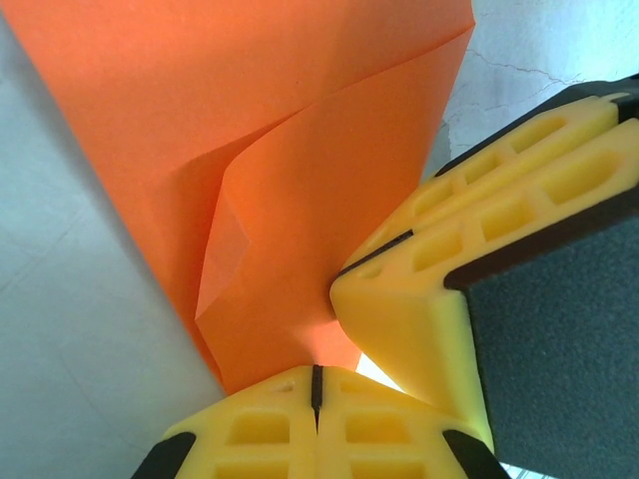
What's the z-distance of the sheet at column 300, row 151 from the camera?
About 0.075 meters.
In this picture, how far from the camera is the spot at pixel column 506, row 450?
About 0.064 meters.
What distance separates the spot at pixel column 208, row 329 from the camera?
About 0.073 meters.
what depth is the spot at pixel column 257, row 245 at
About 0.074 meters.
Taking depth into account, what's the distance between the spot at pixel column 188, row 367 and the sheet at column 300, row 151?
About 0.046 meters.
